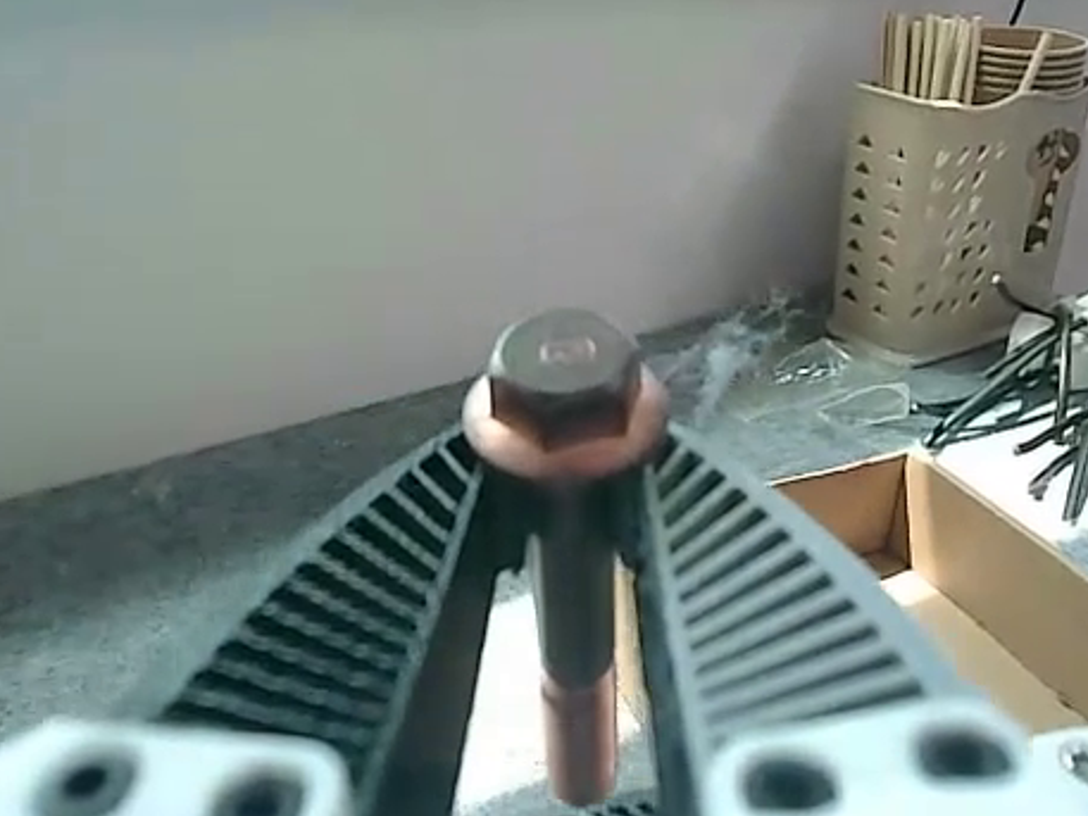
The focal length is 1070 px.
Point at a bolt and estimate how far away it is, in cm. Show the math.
Pixel: (563, 372)
Opposite edges: (490, 387), (639, 369)
Size in pixels = √((639 − 490)² + (387 − 369)²) = 150 px
Physical size ≈ 1.6 cm
Depth = focal length × physical size ÷ size in pixels = 1070 × 1.6 ÷ 150 = 11.4 cm
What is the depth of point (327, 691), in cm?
8.9
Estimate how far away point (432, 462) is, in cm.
12.3
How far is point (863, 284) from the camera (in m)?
0.65
